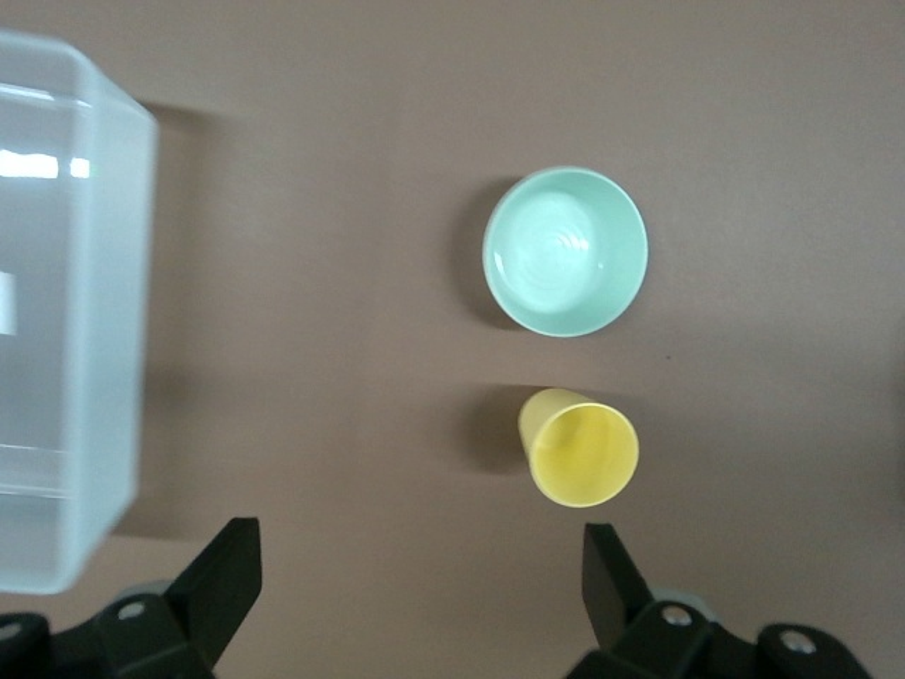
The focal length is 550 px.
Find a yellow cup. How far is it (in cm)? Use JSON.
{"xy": [580, 442], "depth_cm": 44.8}
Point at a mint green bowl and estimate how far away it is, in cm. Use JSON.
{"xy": [563, 239], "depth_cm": 43.8}
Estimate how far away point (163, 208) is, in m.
0.401
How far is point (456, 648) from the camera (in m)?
0.493
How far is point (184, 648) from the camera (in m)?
0.086
